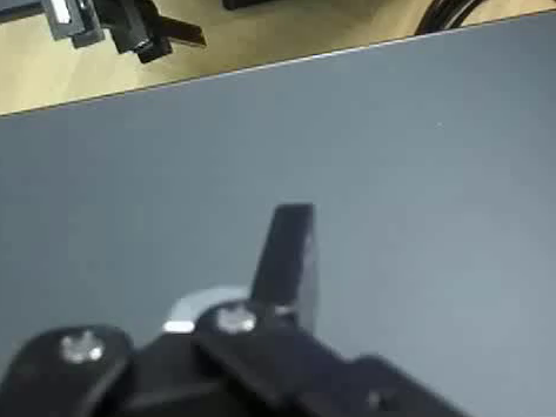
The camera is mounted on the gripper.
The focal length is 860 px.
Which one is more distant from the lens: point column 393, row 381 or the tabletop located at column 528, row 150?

The tabletop located at column 528, row 150

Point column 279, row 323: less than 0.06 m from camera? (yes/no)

No

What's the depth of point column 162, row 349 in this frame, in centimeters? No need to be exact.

12 cm

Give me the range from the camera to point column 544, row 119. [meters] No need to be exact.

0.48 m

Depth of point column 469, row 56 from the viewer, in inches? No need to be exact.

19 in

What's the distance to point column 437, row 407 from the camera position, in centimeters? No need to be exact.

9 cm

